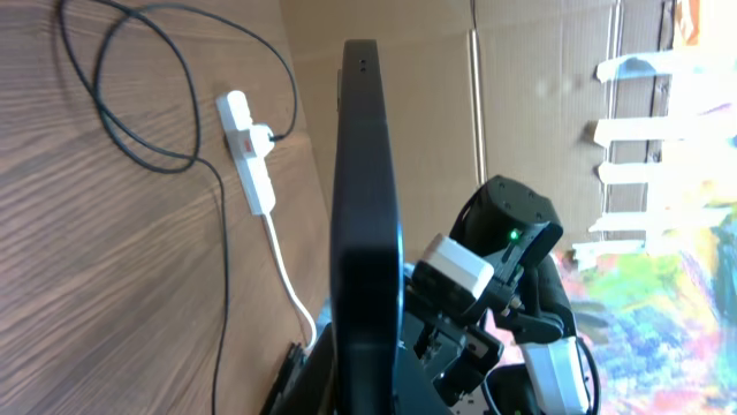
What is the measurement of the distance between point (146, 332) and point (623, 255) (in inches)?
44.29

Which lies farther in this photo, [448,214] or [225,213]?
[448,214]

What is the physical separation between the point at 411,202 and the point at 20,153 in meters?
0.839

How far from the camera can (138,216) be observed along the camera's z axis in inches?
16.05

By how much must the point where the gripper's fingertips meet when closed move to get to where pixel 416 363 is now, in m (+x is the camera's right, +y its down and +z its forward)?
(0.010, -0.005, -0.025)

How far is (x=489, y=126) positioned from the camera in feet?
3.055

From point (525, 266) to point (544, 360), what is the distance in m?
0.118

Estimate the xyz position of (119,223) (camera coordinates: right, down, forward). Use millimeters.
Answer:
(-258, 15, 382)

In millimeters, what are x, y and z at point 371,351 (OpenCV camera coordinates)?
(0, 24, 63)

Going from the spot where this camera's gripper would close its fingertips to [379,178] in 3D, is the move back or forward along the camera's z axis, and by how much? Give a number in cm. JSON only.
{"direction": "back", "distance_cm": 2.5}

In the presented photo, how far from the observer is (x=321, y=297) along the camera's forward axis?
95.6cm

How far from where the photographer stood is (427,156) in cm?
98.0

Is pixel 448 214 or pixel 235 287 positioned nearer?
pixel 235 287

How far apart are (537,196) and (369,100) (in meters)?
0.266

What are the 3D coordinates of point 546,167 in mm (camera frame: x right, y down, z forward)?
(451, -104, 952)

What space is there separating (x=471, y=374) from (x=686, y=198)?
99.6 cm

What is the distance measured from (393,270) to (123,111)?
17.89 inches

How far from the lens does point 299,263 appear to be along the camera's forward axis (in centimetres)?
83.7

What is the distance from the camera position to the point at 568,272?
3.485 feet

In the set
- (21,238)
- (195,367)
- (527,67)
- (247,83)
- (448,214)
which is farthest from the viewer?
(448,214)

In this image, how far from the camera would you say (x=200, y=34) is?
1.840 feet

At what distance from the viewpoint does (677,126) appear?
34.50 inches

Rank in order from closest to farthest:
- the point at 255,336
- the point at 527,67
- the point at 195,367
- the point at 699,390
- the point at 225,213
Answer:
the point at 195,367, the point at 225,213, the point at 255,336, the point at 527,67, the point at 699,390

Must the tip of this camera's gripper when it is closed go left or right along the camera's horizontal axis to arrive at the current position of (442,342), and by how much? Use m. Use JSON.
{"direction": "right", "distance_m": 0.051}

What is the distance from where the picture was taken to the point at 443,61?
89.1cm

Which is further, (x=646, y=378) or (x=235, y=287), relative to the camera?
(x=646, y=378)

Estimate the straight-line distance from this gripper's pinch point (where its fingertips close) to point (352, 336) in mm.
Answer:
35
